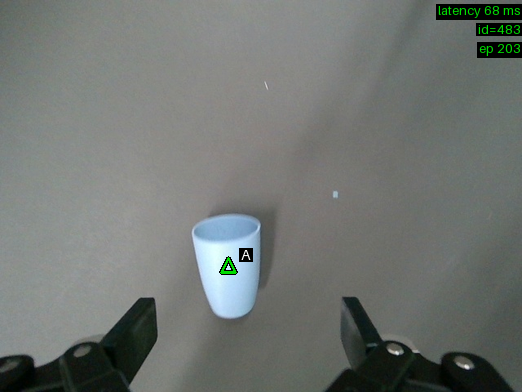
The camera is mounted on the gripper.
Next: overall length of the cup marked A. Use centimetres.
13.0 centimeters
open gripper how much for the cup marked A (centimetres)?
7.2 centimeters
